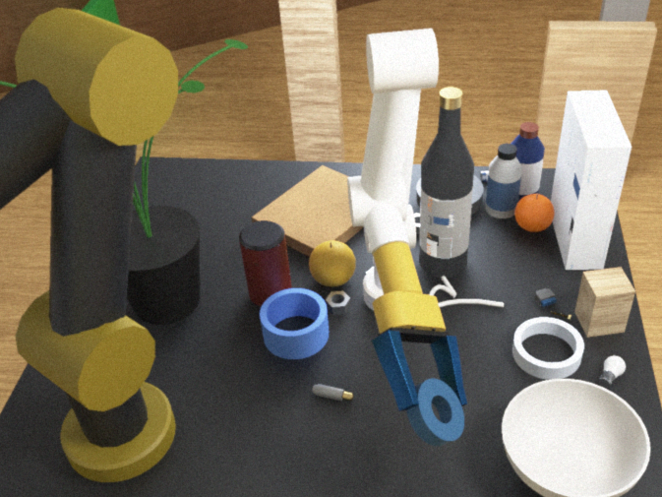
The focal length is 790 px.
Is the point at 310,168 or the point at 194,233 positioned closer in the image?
the point at 194,233

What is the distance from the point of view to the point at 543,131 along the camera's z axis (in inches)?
106.62

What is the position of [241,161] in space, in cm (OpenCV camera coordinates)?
(-16.8, -16.3, 148.8)

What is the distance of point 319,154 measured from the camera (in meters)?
2.65

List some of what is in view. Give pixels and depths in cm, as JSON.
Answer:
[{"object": "box", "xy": [313, 212], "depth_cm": 132.1}, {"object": "can", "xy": [265, 260], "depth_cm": 112.1}]

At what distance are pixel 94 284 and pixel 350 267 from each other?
44.5 centimetres

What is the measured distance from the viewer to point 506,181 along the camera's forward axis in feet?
4.15

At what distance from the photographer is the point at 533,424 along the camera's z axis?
977 millimetres

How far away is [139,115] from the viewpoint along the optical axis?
766mm

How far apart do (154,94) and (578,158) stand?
24.77 inches

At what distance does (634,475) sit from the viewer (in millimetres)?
887

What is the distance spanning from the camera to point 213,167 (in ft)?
4.85

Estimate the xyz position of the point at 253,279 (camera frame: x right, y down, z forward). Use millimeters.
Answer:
(-113, 46, 1153)

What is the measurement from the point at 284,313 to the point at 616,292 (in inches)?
18.46

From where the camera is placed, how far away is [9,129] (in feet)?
2.51

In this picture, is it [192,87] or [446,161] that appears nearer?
[192,87]

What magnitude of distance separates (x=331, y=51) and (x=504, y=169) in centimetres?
126.3
